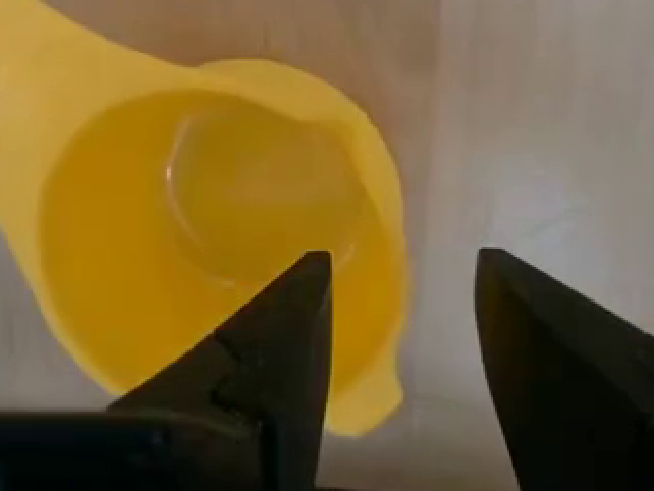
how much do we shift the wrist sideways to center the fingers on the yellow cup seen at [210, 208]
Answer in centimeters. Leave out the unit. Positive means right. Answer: -4.3
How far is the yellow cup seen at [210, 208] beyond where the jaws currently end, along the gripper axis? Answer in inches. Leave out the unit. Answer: 2.3
